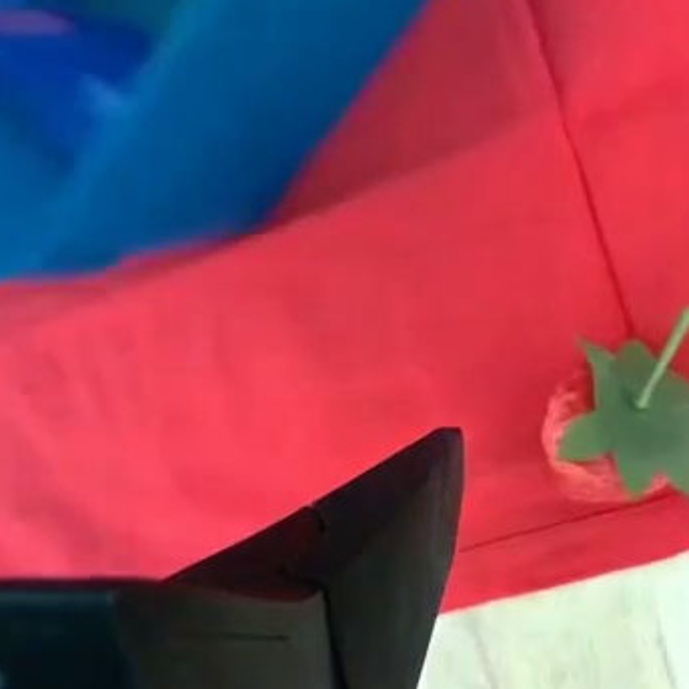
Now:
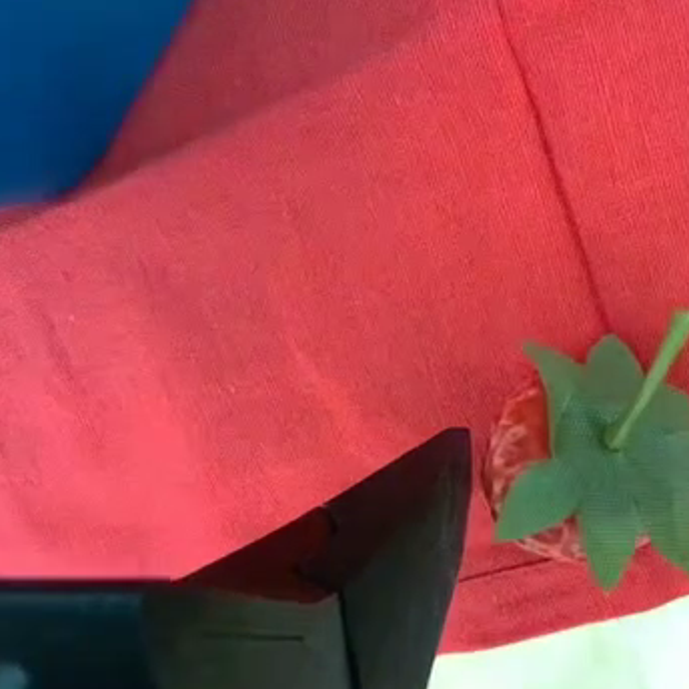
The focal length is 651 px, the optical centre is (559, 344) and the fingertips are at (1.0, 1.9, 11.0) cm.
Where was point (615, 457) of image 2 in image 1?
[639, 413]
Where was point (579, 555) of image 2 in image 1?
[616, 481]
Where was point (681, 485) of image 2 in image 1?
out of view
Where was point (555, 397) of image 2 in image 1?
[598, 372]
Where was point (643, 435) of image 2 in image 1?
[660, 403]
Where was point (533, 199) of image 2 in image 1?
[580, 241]
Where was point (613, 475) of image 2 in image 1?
[639, 429]
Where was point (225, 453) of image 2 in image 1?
[338, 428]
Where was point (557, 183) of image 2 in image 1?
[598, 229]
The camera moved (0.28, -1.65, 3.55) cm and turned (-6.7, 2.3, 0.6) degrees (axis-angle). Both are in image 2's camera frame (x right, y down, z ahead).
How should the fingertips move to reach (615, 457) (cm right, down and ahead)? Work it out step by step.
Same point in image 1: (639, 413)
Lens distortion: small
With the camera's turn undone = (639, 413) rotated by (6.7, -2.3, -0.6) degrees = (613, 336)
Shift in y = 336 − 457 = -121 px
Pixels from centre = 336 − 344 = -8 px
Depth = (focal length × move down − pixels from centre × move ahead) ÷ shift = (651 × (-1.65) − (-8) × 3.55) ÷ (-121) = (-1074.15 − (-28.4)) ÷ (-121) = -1045.75 ÷ (-121) = 8.6 cm
Right of the camera = (x − centre x) × depth ÷ focal length = (615 − 559) × 8.6 ÷ 651 = 0.7 cm
Down from the camera = (y − centre y) × depth ÷ focal length = (457 − 344) × 8.6 ÷ 651 = 1.5 cm
From the fingertips = (right, down, depth) − fingertips = (0.7, 1.5, 8.6) − (1.0, 1.9, 11.0) = (-0.3, -0.4, -2.4) cm
Between the fingers? maybe
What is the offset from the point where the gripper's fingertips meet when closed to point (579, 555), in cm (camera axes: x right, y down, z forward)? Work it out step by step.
Same point in image 1: (616, 481)
Lens distortion: small
With the camera's turn undone = (616, 481) rotated by (6.7, -2.3, -0.6) degrees = (590, 402)
Shift in y = 402 − 555 = -153 px
Pixels from centre = 402 − 344 = 58 px
Depth = (focal length × move down − pixels from centre × move ahead) ÷ shift = (651 × (-1.65) − 58 × 3.55) ÷ (-153) = (-1074.15 − 205.9) ÷ (-153) = -1280.05 ÷ (-153) = 8.4 cm
Right of the camera = (x − centre x) × depth ÷ focal length = (579 − 559) × 8.4 ÷ 651 = 0.3 cm
Down from the camera = (y − centre y) × depth ÷ focal length = (555 − 344) × 8.4 ÷ 651 = 2.7 cm
From the fingertips = (right, down, depth) − fingertips = (0.3, 2.7, 8.4) − (1.0, 1.9, 11.0) = (-0.7, 0.8, -2.6) cm
Between the fingers? maybe
